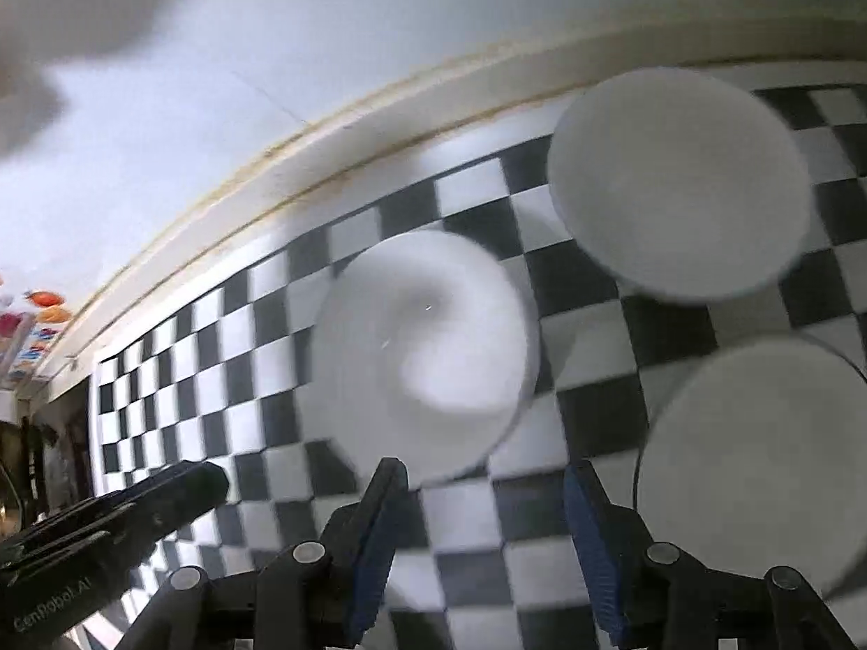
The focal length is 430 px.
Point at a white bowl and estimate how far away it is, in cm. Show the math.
Position in the image: (423, 337)
Endpoints: (396, 236), (453, 475)
Span in the image = √((453 - 396)² + (475 - 236)²) = 246 px
Physical span ≈ 12.3 cm
Depth = focal length · physical span / span in the image = 430 · 12.3 / 246 = 21.5 cm
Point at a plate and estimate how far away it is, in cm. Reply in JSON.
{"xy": [764, 460], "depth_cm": 16.0}
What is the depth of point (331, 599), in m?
0.06
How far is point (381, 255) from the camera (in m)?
0.22
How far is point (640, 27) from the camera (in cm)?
16.8
